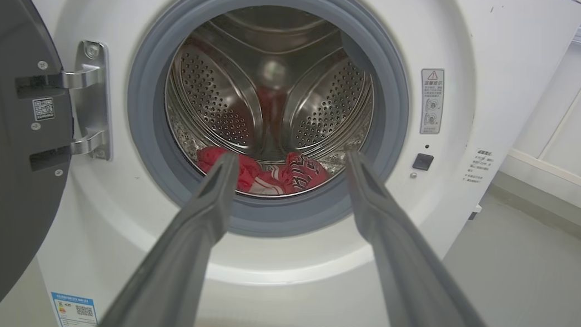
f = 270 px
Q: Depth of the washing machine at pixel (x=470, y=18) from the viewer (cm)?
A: 26.3 cm
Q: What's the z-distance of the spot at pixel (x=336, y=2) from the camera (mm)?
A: 268 mm
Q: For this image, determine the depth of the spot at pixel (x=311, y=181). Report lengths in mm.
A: 585 mm
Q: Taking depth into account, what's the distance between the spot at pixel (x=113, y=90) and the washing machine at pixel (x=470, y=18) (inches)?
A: 15.6 in
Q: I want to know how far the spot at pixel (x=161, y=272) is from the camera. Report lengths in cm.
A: 6.6 cm
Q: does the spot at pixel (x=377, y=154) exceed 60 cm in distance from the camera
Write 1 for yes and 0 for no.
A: 0
